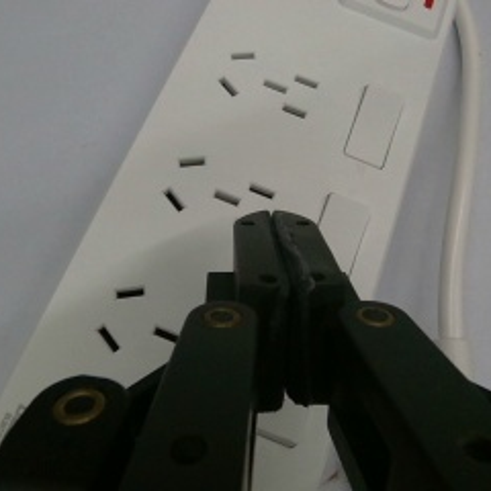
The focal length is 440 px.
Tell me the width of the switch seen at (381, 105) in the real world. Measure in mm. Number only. 14
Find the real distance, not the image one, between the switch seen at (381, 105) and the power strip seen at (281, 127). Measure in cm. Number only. 3.6
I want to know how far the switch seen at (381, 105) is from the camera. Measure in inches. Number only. 5.9
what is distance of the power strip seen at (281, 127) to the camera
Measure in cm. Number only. 14.4
